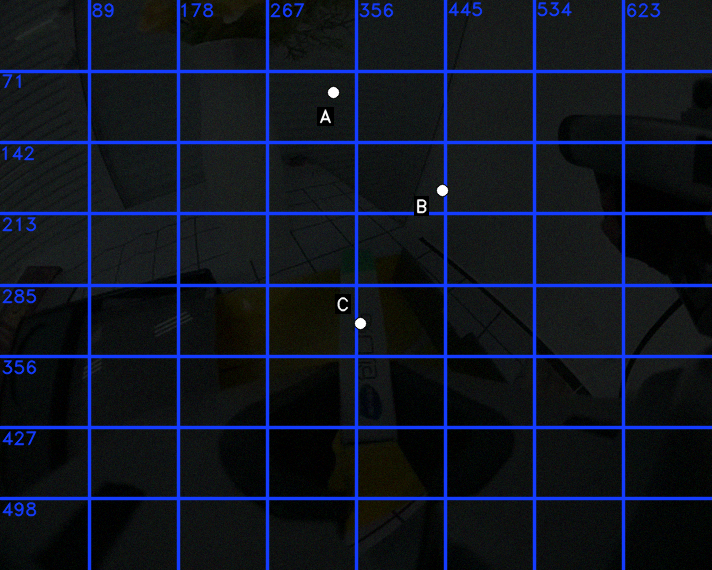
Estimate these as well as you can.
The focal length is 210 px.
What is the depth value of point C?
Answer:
87 mm
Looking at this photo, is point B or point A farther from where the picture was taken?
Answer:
point B
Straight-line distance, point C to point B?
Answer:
1036 mm
